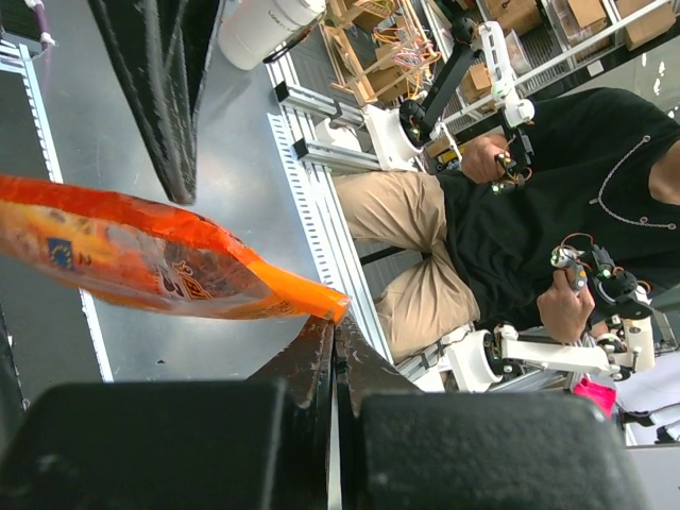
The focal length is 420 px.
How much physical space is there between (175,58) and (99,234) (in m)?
0.062

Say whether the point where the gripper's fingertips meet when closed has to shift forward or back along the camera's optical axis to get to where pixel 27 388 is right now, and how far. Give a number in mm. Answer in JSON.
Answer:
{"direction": "forward", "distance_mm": 170}

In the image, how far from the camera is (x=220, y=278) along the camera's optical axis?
12.2 centimetres

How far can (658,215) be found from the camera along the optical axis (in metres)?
0.859

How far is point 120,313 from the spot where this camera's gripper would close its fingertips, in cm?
32.4

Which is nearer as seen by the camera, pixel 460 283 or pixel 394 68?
pixel 460 283

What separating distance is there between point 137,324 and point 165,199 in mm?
152

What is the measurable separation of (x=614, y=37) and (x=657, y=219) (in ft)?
9.132

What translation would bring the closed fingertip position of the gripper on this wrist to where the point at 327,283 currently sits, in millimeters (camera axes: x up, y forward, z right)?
(-19, 513, -20)

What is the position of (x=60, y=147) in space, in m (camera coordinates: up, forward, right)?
(0.109, 0.401, -0.275)

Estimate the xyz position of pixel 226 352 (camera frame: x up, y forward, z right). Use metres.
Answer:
(-0.107, 0.474, -0.131)

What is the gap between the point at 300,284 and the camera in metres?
0.121

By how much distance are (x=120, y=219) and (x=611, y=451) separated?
0.138 meters

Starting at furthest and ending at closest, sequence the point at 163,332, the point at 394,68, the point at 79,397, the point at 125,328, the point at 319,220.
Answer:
the point at 394,68
the point at 319,220
the point at 163,332
the point at 125,328
the point at 79,397

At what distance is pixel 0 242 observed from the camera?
15.7 cm

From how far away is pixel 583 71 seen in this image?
3024 mm

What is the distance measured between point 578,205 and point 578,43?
101.19 inches

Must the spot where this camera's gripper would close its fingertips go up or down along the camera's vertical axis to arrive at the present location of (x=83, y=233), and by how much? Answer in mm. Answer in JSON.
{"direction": "up", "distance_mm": 28}

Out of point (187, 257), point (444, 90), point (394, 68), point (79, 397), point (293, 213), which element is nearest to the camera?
point (79, 397)

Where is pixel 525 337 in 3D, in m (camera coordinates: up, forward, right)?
(-0.164, 0.860, 0.384)

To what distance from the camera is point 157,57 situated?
0.333 feet

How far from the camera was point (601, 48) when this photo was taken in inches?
115.68

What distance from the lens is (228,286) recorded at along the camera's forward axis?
123 millimetres

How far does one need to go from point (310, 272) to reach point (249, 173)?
173 millimetres

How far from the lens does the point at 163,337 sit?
420mm

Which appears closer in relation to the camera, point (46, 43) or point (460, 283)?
point (46, 43)

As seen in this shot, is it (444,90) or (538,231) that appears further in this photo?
(538,231)
